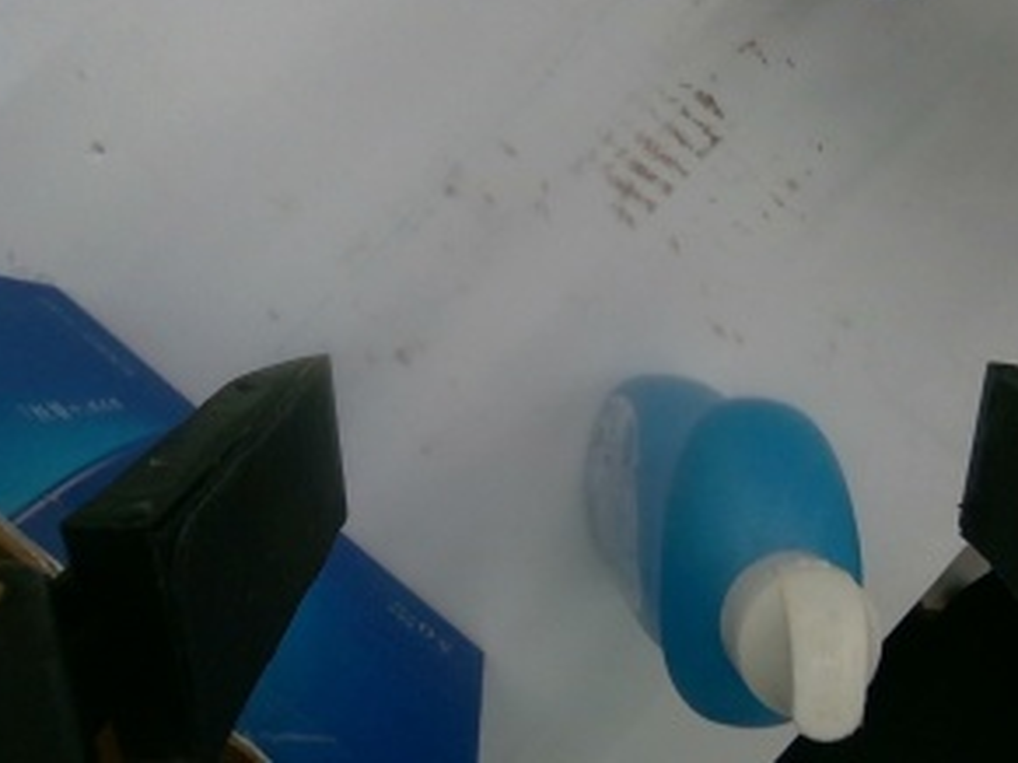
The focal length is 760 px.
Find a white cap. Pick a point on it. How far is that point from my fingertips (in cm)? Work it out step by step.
Where the fingertips would meet: pixel (639, 394), depth ~ 11.4 cm
White cap: pixel (802, 642), depth ~ 15.2 cm
Forward = object depth - fingertip depth = 15.2 - 11.4 = 3.8 cm
Right of the fingertips ~ 3.6 cm
Down from the fingertips ~ 5.2 cm
Distance = sqrt(forward**2 + right**2 + down**2) = sqrt(3.8**2 + 3.6**2 + 5.2**2) = 7.4 cm
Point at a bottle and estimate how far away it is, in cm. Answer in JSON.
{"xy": [715, 488], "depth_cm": 18.7}
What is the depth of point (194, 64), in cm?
32.7
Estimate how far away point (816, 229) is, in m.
0.356
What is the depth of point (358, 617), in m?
0.274
